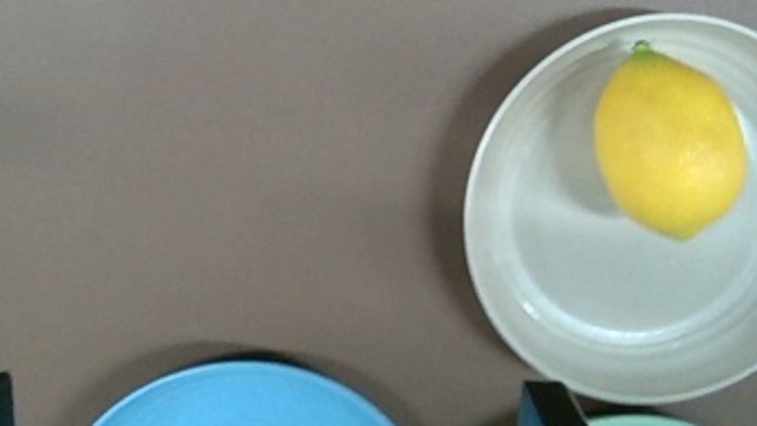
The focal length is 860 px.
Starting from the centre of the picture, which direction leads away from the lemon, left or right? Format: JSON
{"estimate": "left"}
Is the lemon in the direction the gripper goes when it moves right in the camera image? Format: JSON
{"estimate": "yes"}
